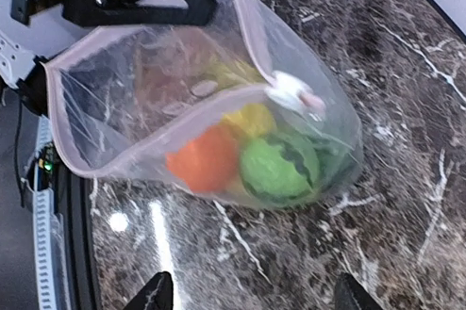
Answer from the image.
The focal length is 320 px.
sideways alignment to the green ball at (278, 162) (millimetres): right by 23
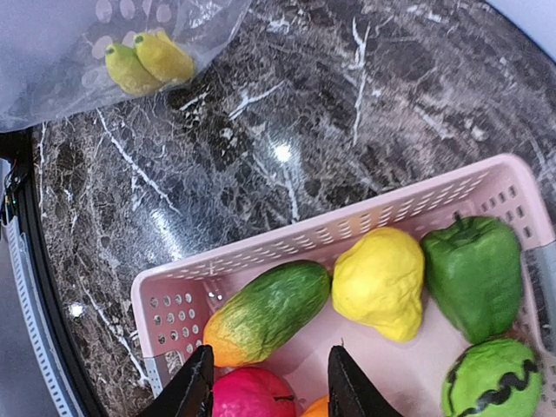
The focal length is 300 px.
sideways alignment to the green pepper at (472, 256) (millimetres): right by 127
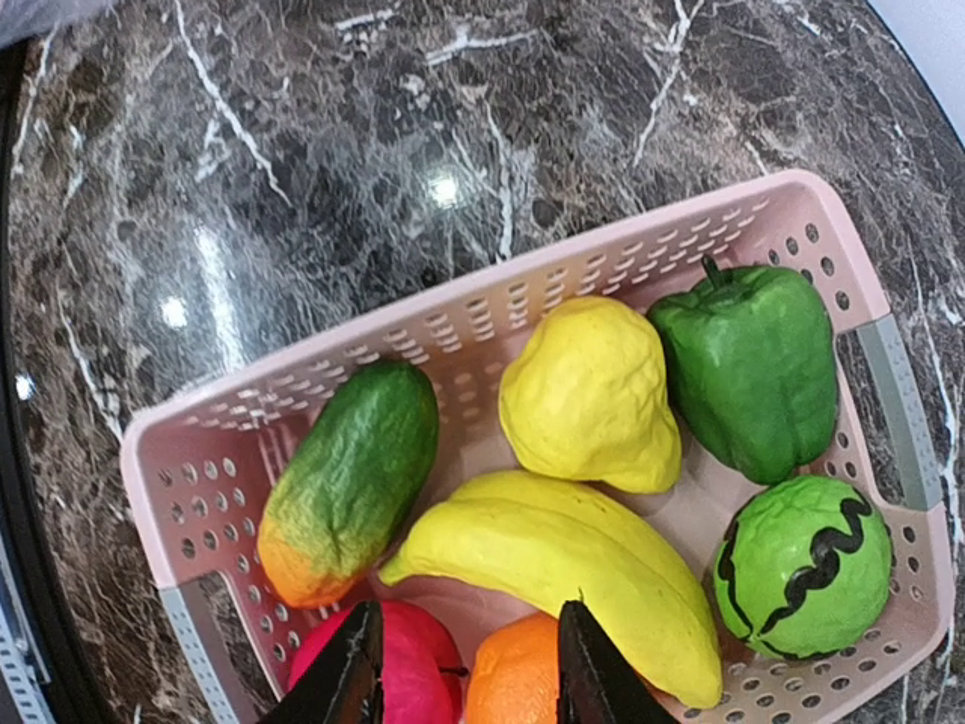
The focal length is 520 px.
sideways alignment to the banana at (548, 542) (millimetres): right by 26
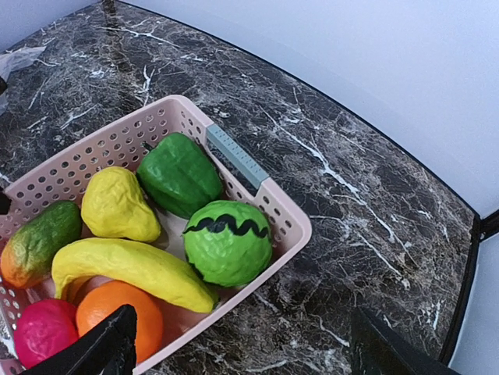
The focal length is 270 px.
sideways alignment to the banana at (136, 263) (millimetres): left by 83
